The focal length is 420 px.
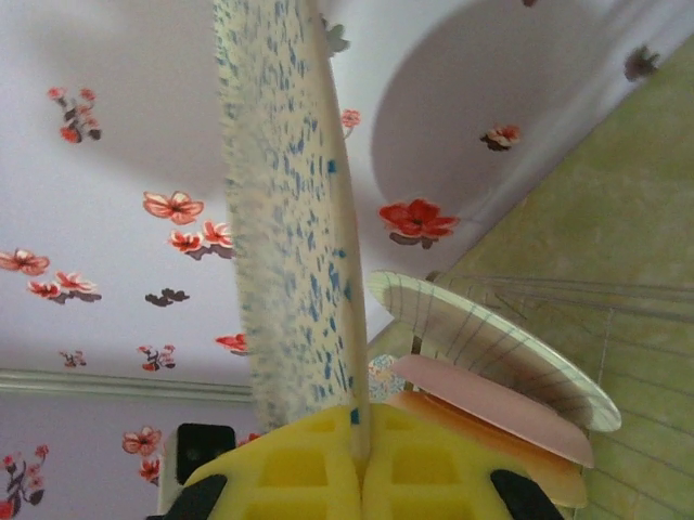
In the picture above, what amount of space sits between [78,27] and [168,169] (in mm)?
156

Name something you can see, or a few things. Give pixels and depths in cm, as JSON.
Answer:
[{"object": "grid plate", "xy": [488, 347], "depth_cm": 39.0}, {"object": "pink plate", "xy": [488, 406], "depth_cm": 32.5}, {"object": "orange plate", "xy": [537, 466], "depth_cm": 32.3}]

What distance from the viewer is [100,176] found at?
474 mm

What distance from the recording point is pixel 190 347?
79.4 centimetres

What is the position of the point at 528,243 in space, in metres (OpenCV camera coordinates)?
(0.229, -0.023, 0.539)

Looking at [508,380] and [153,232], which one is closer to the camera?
[508,380]

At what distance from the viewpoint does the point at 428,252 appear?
637mm

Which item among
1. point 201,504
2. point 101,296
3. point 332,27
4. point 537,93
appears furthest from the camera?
point 101,296

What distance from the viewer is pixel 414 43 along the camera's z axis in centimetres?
38.9

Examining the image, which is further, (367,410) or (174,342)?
(174,342)

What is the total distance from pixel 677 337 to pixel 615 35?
0.287 m

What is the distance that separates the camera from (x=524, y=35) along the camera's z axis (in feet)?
1.286

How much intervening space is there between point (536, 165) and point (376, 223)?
0.698 feet

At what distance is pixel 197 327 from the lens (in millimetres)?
745

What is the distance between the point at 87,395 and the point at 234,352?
1.013 ft

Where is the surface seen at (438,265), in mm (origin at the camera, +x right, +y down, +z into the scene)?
(140, 8, 666)

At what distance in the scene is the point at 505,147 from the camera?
0.495m

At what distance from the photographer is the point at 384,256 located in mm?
635
